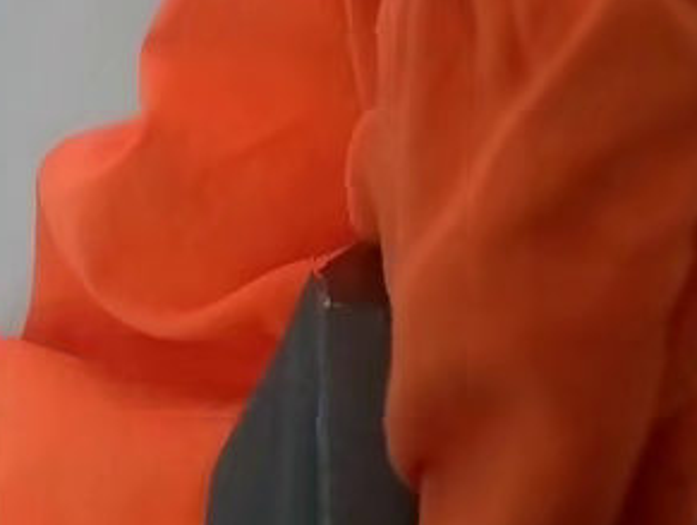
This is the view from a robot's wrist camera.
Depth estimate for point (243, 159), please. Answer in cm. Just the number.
11.4

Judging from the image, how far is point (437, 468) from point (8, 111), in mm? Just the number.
222

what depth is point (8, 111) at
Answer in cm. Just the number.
25.4

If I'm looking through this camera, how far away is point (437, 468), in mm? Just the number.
63

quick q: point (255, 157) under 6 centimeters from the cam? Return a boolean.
False

